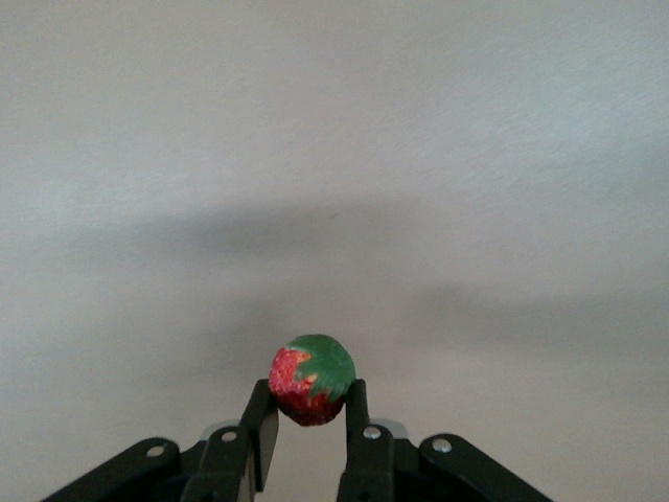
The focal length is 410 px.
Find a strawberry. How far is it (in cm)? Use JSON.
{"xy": [312, 373], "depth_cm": 14.1}
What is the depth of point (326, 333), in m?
0.26
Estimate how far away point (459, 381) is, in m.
0.25
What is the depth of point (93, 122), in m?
0.25
